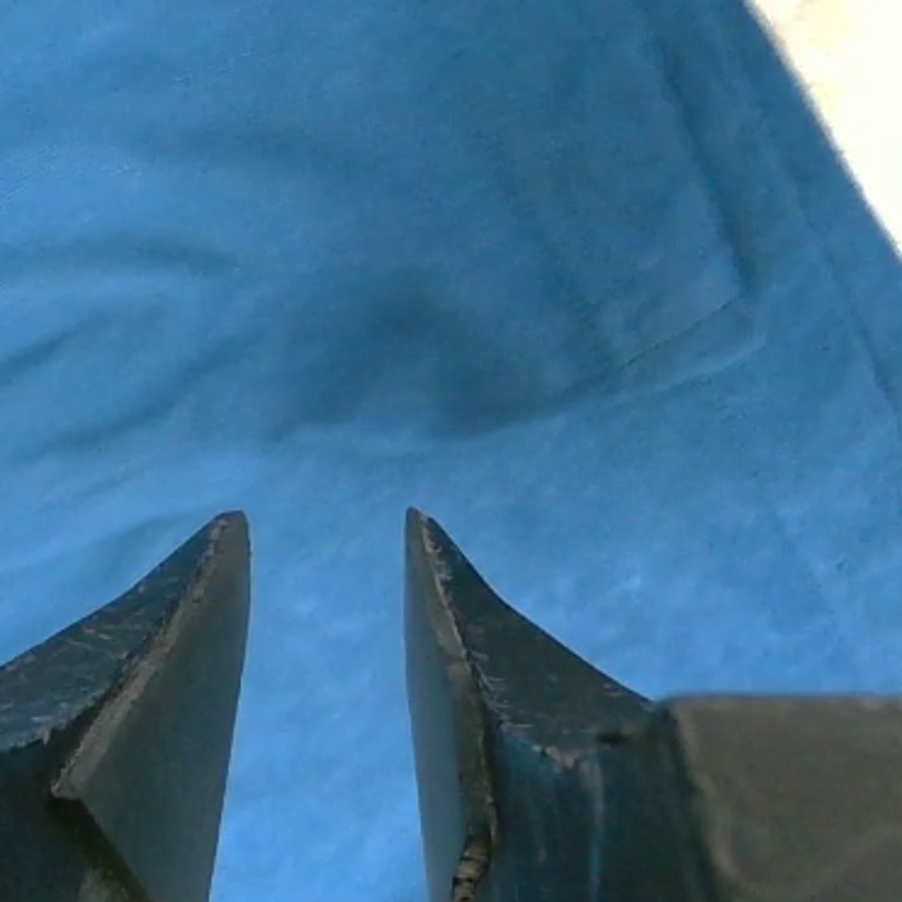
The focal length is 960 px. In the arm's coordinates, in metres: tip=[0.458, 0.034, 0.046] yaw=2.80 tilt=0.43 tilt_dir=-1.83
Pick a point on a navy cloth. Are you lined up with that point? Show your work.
Navy cloth: pixel (42, 207)
Going straight down, the gripper lands at: (337, 443)
Gap right in the picture ≈ -0.049 m
Gap up in the picture ≈ 0.045 m
Picture right, in the arm's axes = (cos(yaw), sin(yaw)) = (cos(2.80), sin(2.80)) = (-0.942, 0.335)
Picture up, in the arm's axes = (-sin(yaw), cos(yaw)) = (-0.335, -0.942)
Move = gap right · picture right + gap up · picture up = -0.049 · (-0.942, 0.335) + 0.045 · (-0.335, -0.942) = (0.031, -0.059) m
Goal = tip + move = (0.458, 0.034) + (0.031, -0.059) = (0.489, -0.025) m
Distance to move = √(0.031² + (-0.059)²) = 0.067 m
Lined up (within 0.02 m)? 0.067 ≥ 0.02, so no
